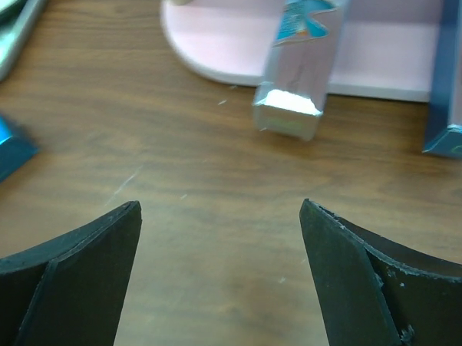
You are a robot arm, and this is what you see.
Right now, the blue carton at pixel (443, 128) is sixteen centimetres from the gripper tips.
